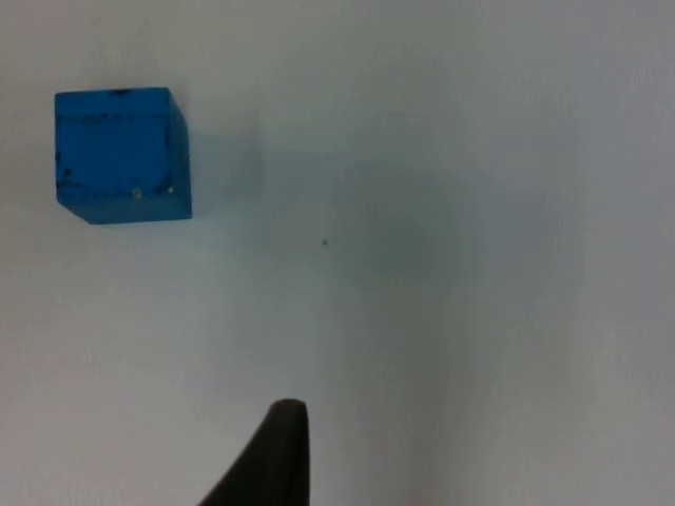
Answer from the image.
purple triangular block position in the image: no purple triangular block in view
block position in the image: (121, 155)
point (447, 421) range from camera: 0.324 meters
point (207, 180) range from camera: 0.335 meters
